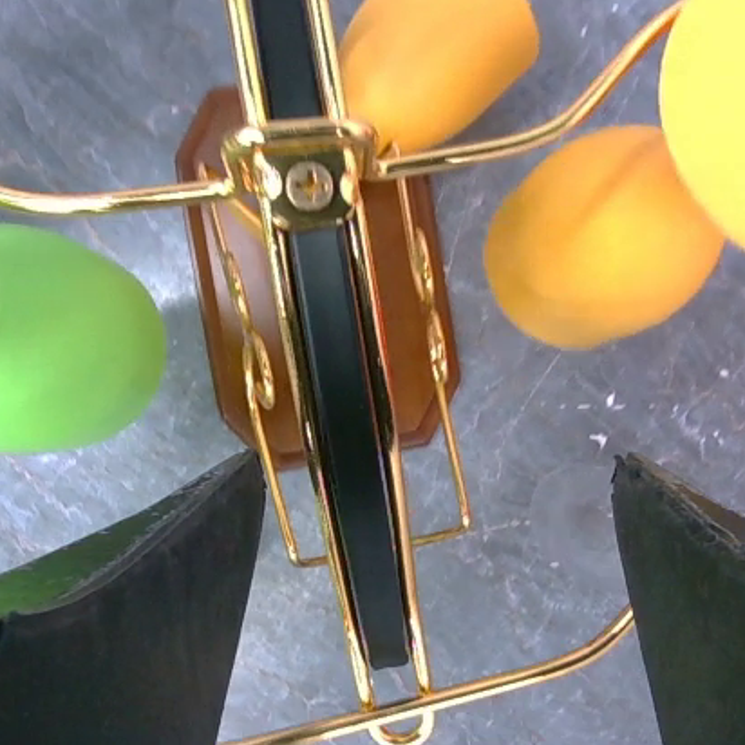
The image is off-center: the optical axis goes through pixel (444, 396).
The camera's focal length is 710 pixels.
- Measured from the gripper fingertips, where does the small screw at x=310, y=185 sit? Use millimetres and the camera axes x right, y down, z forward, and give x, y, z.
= (-21, -53, -28)
